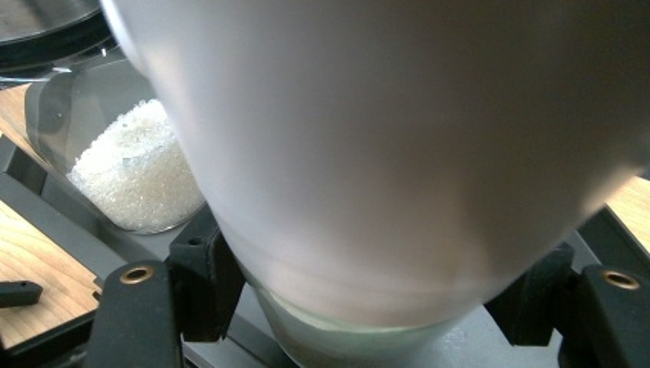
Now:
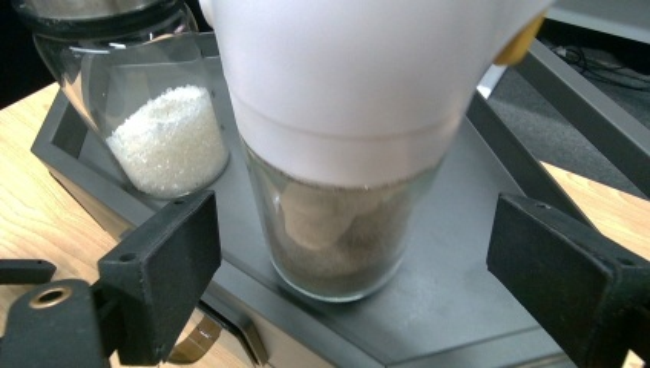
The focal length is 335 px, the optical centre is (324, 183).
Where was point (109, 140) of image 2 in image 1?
[69, 176]
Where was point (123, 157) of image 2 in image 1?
[89, 194]
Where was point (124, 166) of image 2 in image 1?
[92, 202]
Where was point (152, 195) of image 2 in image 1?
[130, 231]
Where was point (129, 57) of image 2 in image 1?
[76, 82]
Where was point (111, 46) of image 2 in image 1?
[51, 71]
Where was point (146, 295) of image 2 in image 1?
on the gripper
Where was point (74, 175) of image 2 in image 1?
[34, 214]
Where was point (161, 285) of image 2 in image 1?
on the gripper
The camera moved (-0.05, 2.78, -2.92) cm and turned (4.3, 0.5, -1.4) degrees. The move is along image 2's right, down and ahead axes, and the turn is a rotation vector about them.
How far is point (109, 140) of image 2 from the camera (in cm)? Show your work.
In image 1: (69, 176)
Lens distortion: small
Without the rotation = (69, 176) rotated by (-4.3, -0.5, 1.4) degrees = (64, 195)
Parallax in y = 195 - 140 = 55 px
Pixels from centre = 195 - 183 = 12 px
Depth = (focal length · move down - pixels from centre · move ahead) / parallax = (335 · 2.78 - 12 · (-2.92)) / 55 = (931.3 - (-35.04)) / 55 = 966.34 / 55 = 17.6 cm
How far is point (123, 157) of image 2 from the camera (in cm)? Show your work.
In image 1: (89, 194)
Lens distortion: small
Without the rotation = (89, 194) rotated by (-4.3, -0.5, 1.4) degrees = (83, 214)
Parallax in y = 214 - 157 = 57 px
Pixels from centre = 214 - 183 = 31 px
Depth = (focal length · move down - pixels from centre · move ahead) / parallax = (335 · 2.78 - 31 · (-2.92)) / 57 = (931.3 - (-90.52)) / 57 = 1021.82 / 57 = 17.9 cm
